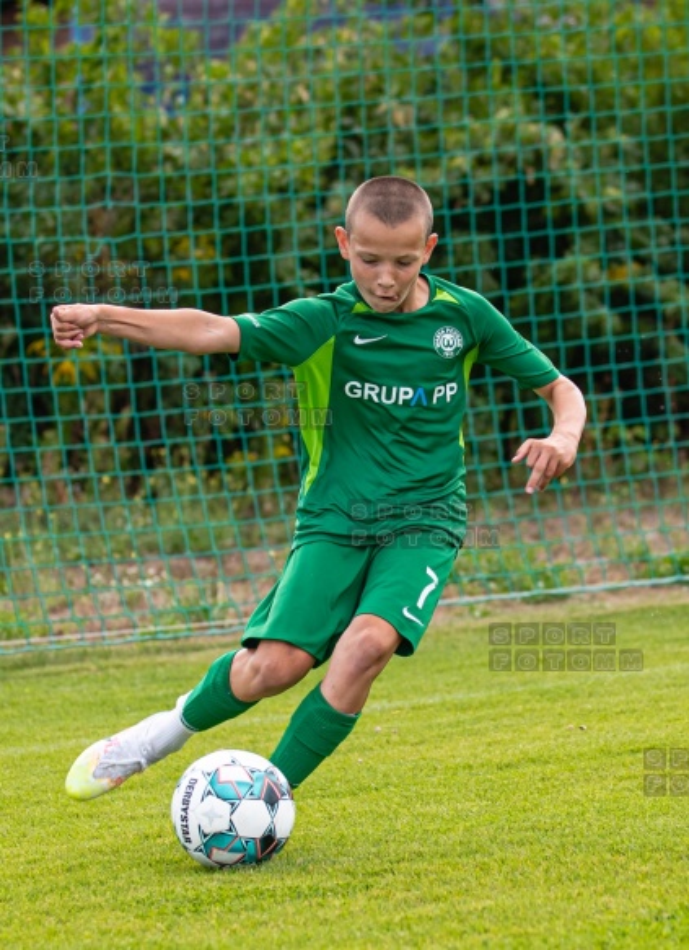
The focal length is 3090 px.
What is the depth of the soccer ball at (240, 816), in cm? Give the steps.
Edges: (170, 808), (295, 808)
True span ≈ 31.8 cm
Span in pixels = 295 - 170 = 125 px
Distance = focal length * true span / span in pixels = 3090 * 31.8 / 125 = 786.1 cm
